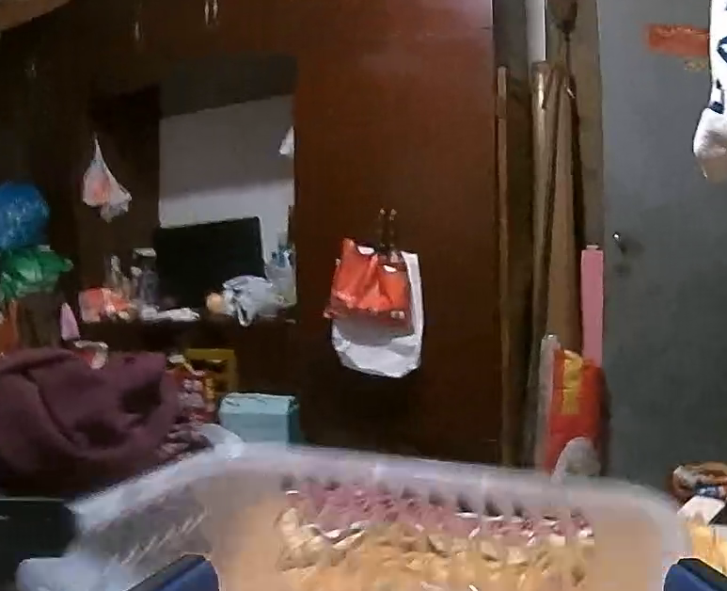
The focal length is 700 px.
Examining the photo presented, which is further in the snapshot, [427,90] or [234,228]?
[234,228]

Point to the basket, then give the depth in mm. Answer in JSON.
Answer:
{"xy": [415, 484], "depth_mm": 387}

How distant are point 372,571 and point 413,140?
2.197 m

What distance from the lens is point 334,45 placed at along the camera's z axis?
2.566 m

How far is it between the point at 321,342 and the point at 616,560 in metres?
2.323

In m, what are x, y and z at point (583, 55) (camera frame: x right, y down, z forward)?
(0.851, -0.986, 2.623)

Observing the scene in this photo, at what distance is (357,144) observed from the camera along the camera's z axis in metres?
2.542

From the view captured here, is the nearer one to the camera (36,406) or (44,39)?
(36,406)

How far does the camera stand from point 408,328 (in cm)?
242.5

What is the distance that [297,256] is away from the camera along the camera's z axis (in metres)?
2.662

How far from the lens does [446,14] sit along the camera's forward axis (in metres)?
2.381

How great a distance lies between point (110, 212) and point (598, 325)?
2.291m

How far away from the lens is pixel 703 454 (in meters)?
2.344

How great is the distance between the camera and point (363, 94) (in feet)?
8.284

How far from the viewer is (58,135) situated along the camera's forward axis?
3208 millimetres

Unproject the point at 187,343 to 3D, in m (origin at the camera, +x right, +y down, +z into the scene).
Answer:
(-0.757, 0.189, 2.959)

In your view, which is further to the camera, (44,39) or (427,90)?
(44,39)

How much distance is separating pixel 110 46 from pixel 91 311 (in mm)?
1240
